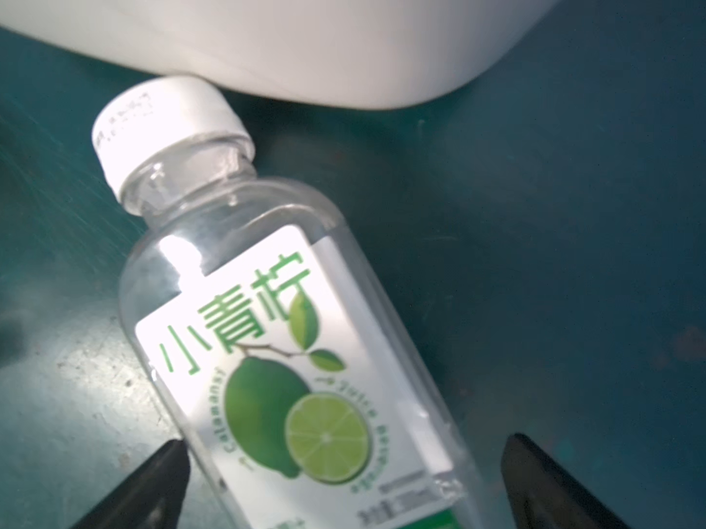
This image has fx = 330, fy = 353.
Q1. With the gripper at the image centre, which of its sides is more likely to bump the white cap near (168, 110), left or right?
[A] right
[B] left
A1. [B] left

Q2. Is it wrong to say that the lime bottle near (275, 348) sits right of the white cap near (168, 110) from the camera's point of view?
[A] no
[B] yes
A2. [A] no

